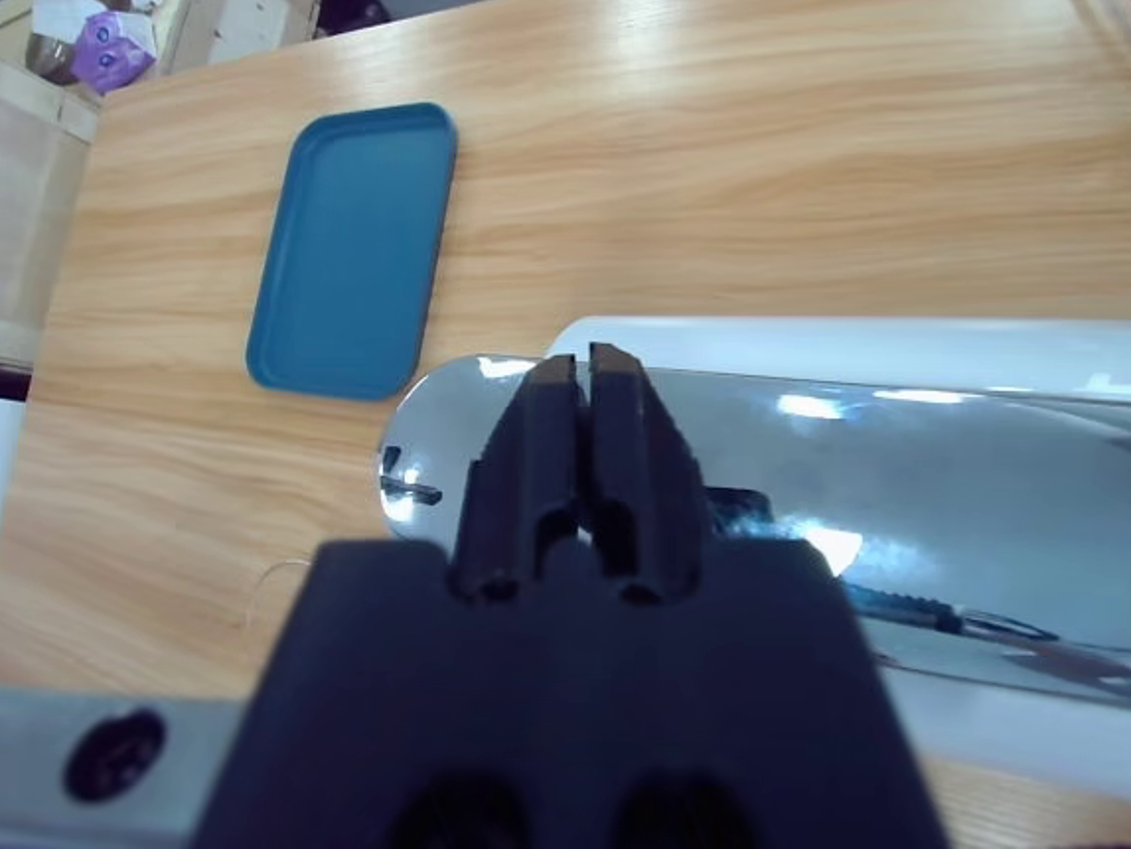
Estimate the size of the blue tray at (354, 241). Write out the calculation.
Actual span ≈ 24.0 cm
Opposite edges: (324, 394), (381, 109)
Apparent span = √((381 - 324)² + (394 - 109)²) = 291 px
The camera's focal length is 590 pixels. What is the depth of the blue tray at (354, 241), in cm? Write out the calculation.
Distance from the camera = focal length · actual span / apparent span = 590 · 24.0 / 291 = 48.7 cm
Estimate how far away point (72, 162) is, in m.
0.85
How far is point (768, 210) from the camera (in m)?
0.35
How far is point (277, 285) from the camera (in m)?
0.50
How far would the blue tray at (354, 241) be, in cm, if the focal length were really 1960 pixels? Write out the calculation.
Distance from the camera = focal length · actual span / apparent span = 1960 · 24.0 / 291 = 161.6 cm
